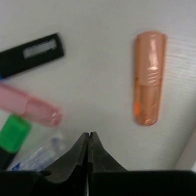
[request] fingers to the pink cap at [24, 105] how far
(in m)
[reply] 0.089
[request] gripper has to go right for the orange cap at [149, 77]? (Y/N)
[reply] Y.
[request] How much does the wrist need to advance for the fingertips to be even with the orange cap at [149, 77]? (in m)
[reply] 0.054
